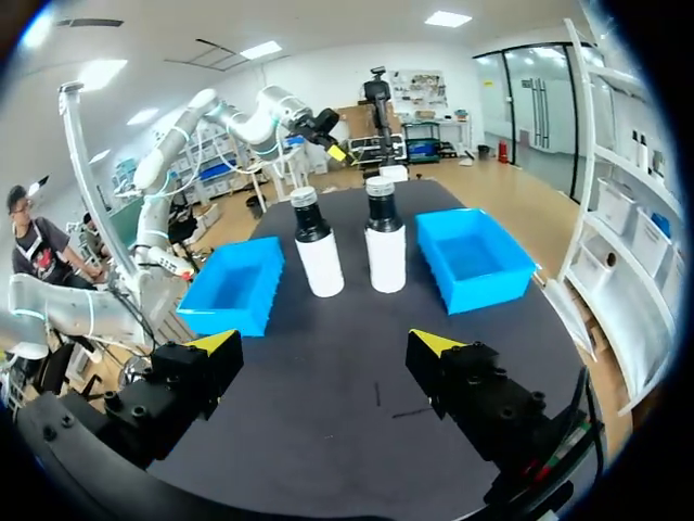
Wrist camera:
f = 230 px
Operator: State how much farther from the camera the surface at [164, 106] is than the surface at [222, 316].
(1) 0.66 m
(2) 1.73 m
(3) 1.07 m
(4) 2.78 m
Robot: 4
Operator: Compare the surface at [345, 115] with the surface at [170, 335]: which one is closer to the camera?
(1) the surface at [170, 335]
(2) the surface at [345, 115]
Robot: 1
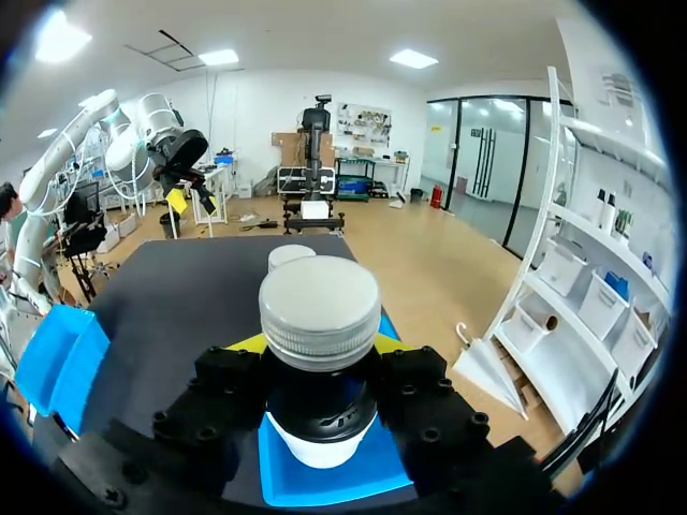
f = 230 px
Operator: State how much farther from the camera the surface at [317, 187] is than the surface at [326, 349].
(1) 1.57 m
(2) 2.46 m
Robot: 2
Operator: Compare the surface at [382, 244] with the surface at [190, 93]: which one is closer to the camera?
(1) the surface at [382, 244]
(2) the surface at [190, 93]
Robot: 1
